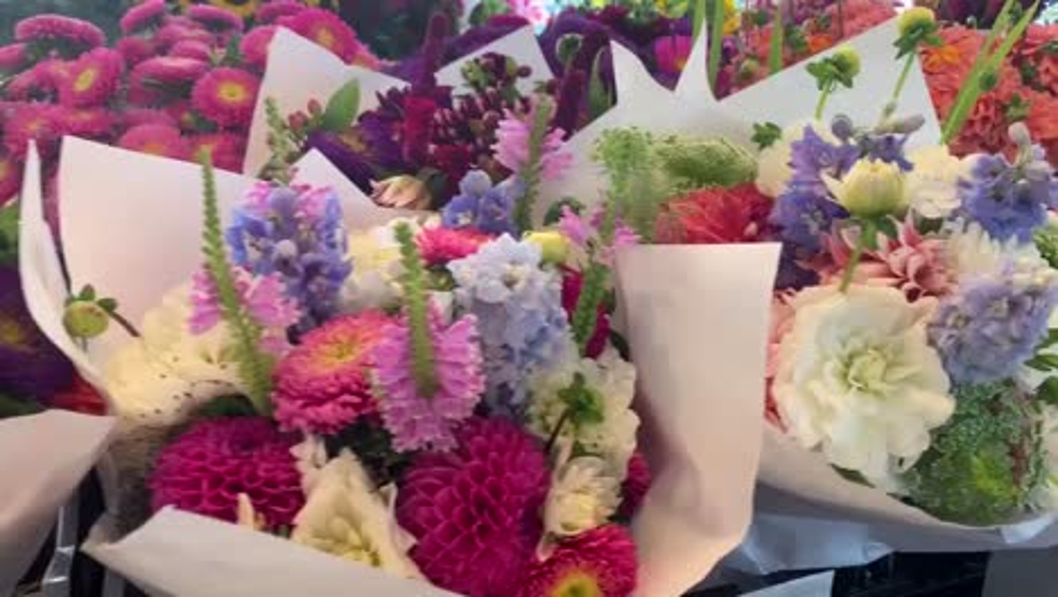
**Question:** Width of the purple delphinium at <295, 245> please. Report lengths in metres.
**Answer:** 0.054 m

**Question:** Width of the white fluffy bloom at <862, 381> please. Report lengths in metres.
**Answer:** 0.090 m

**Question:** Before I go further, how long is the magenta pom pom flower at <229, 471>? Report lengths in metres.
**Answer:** 0.072 m

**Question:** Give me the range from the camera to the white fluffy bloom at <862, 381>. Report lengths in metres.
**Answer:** 1.132 m

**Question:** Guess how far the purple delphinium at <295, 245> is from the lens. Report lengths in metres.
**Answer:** 1.065 m

